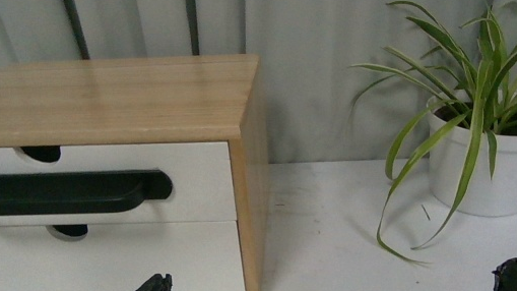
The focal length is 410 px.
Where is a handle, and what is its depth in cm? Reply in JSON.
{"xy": [81, 192], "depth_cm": 33.7}
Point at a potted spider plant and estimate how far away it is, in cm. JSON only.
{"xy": [482, 150], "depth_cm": 50.5}
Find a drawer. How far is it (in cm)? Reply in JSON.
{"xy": [17, 264], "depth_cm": 40.7}
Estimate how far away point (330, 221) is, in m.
0.576
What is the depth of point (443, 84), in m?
0.590
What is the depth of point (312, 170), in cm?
70.3
